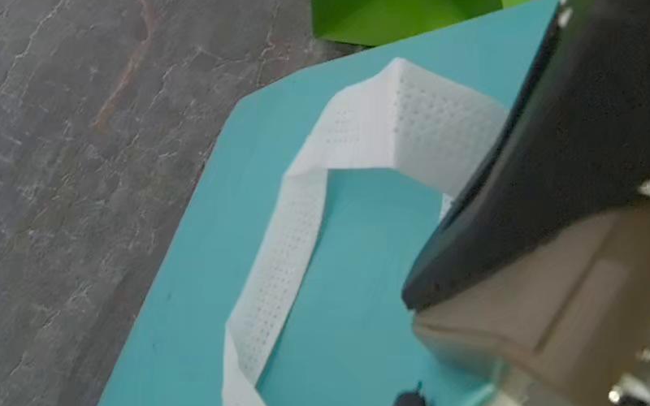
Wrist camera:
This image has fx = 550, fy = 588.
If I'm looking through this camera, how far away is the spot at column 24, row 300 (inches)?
16.2 inches or so.
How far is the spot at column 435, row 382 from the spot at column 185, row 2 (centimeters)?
Somewhere around 39.3 centimeters.
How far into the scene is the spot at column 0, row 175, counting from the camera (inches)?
The depth is 17.0 inches.
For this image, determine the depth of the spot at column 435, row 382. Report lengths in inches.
Around 4.0 inches.
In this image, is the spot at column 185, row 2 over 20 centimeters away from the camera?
Yep.
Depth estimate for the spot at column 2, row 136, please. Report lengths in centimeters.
The depth is 43.8 centimeters.
